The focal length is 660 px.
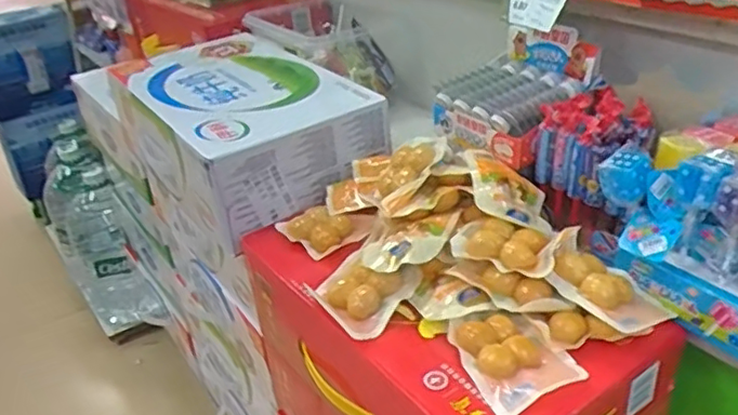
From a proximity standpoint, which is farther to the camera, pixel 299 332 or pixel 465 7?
pixel 465 7

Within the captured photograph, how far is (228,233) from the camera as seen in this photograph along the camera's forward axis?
0.654m

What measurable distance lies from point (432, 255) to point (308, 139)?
0.202 meters

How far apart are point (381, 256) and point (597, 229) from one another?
194mm

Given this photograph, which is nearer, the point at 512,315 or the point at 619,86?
the point at 512,315

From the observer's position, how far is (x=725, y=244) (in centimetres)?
45.3

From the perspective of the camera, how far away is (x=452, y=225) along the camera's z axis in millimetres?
546

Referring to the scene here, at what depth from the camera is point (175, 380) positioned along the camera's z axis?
1.436 metres

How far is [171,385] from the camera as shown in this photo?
1448mm

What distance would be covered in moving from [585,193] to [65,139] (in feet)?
4.488

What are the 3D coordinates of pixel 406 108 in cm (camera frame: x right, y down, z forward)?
(5.1, -13.6, 90.0)

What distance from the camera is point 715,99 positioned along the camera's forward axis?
55.2cm

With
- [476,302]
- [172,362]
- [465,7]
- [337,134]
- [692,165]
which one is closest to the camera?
[692,165]

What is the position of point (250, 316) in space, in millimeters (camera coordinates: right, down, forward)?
(-136, 125, 753)

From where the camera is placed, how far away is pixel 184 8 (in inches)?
41.96

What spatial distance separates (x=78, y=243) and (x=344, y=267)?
3.690 feet

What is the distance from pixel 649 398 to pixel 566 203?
0.177 metres

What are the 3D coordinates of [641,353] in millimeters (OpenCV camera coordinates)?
(193, 104, 465)

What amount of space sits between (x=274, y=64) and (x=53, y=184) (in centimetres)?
105.2

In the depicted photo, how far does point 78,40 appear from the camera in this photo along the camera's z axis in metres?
1.645

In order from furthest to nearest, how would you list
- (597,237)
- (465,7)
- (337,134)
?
1. (465,7)
2. (337,134)
3. (597,237)

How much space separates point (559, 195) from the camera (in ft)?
1.911

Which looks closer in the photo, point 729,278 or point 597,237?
point 729,278
